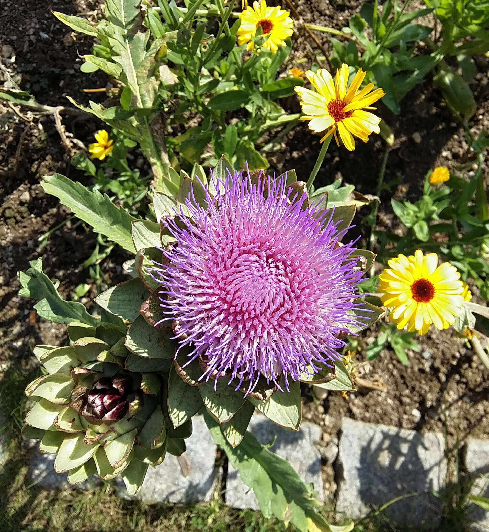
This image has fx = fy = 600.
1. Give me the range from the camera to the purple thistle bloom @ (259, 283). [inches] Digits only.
16.9
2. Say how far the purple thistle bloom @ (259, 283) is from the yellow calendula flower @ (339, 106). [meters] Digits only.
0.151
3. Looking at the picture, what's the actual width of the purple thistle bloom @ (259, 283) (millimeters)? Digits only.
152
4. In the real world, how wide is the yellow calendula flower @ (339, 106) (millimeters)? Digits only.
62
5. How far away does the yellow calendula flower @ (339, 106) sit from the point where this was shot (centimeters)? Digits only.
45.5
